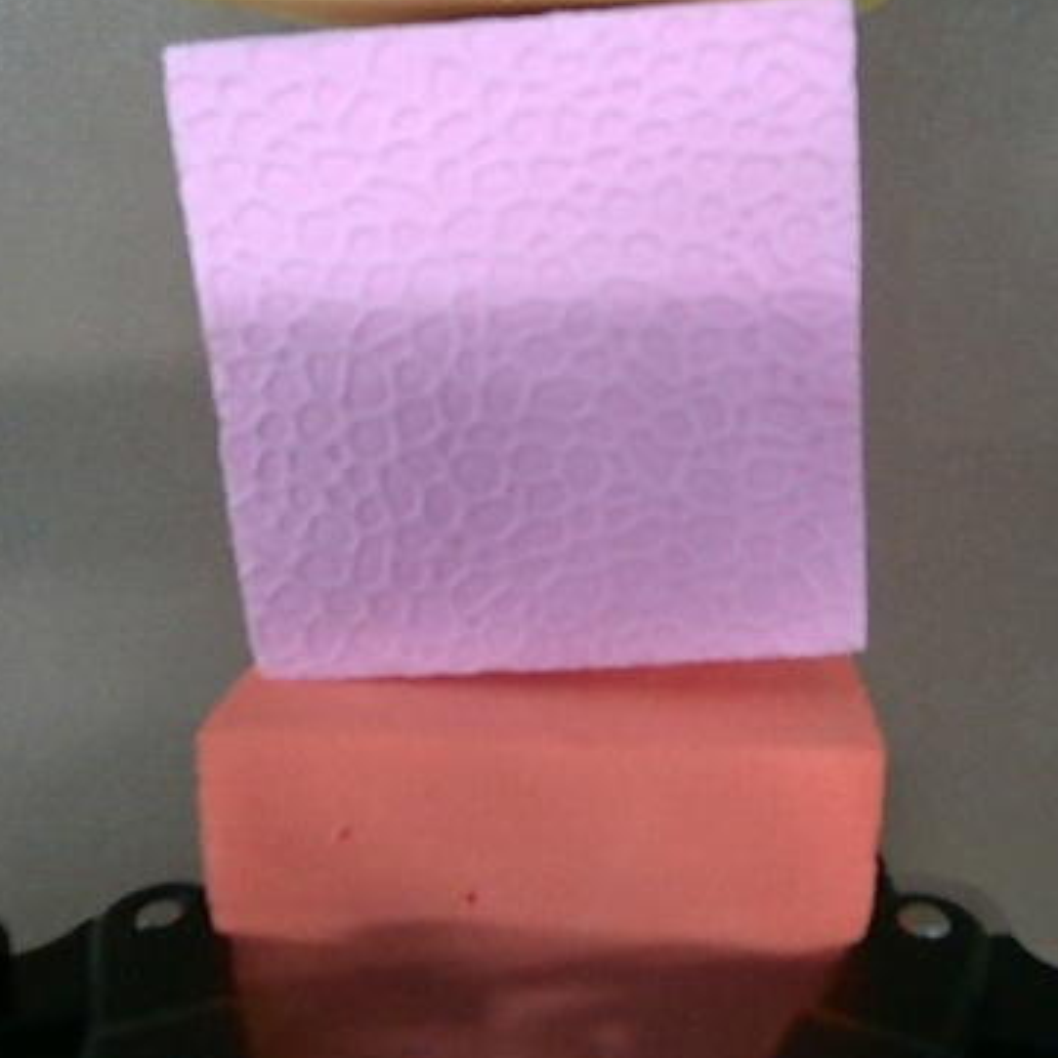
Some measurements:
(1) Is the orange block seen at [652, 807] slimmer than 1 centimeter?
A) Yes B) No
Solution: B
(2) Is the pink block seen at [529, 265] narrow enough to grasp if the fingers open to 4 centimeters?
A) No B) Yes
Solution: A
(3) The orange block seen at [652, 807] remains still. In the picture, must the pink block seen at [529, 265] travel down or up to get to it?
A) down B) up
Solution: A
